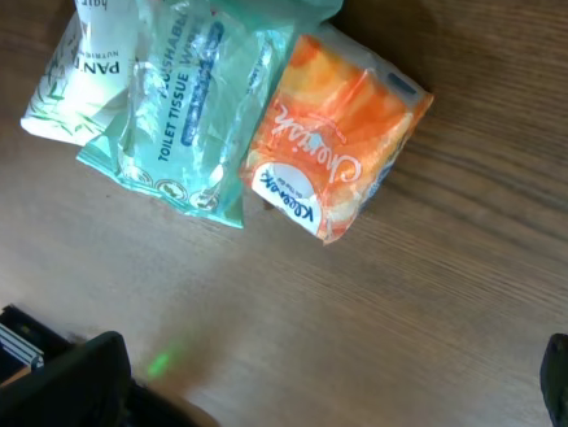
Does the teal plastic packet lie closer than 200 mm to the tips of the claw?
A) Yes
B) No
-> A) Yes
